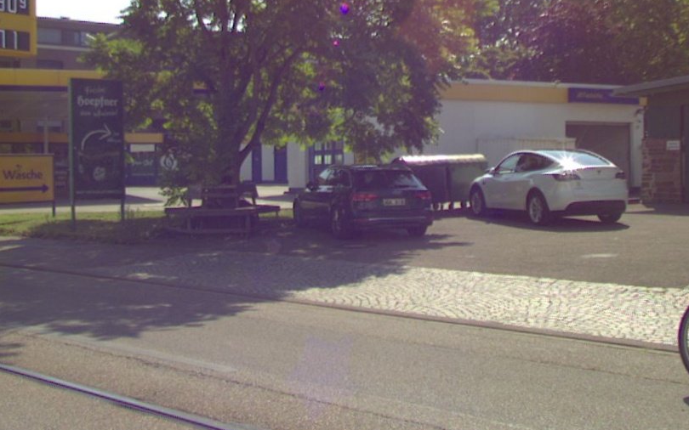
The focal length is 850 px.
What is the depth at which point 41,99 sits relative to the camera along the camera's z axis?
1543 inches

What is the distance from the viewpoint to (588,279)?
1088 centimetres

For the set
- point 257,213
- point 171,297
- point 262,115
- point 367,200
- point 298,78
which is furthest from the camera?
point 298,78

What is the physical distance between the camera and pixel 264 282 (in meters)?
11.5

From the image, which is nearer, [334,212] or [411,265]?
[411,265]

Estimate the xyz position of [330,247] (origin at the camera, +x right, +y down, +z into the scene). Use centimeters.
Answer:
(-25, 56, 1535)

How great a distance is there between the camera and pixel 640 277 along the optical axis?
10935mm

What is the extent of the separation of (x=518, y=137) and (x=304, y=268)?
76.5ft

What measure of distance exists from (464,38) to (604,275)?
10.4 m

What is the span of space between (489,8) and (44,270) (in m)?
11.8

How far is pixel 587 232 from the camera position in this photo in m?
16.9

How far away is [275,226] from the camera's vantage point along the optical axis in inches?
695

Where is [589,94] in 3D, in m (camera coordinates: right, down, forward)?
(10.13, -4.88, 35.78)

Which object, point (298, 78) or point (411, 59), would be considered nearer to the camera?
point (411, 59)

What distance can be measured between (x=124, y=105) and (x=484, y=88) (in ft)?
60.0

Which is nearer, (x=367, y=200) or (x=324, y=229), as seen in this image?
(x=367, y=200)

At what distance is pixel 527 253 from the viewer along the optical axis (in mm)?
13685

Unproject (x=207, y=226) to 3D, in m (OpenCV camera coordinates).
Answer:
(-2.75, 0.22, 17.06)

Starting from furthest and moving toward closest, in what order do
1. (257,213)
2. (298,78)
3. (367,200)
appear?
1. (298,78)
2. (257,213)
3. (367,200)

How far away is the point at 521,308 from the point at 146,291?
4602 mm

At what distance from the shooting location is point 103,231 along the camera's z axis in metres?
18.5

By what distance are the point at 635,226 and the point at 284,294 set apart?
1018 centimetres

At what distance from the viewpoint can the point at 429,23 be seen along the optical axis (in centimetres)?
1763
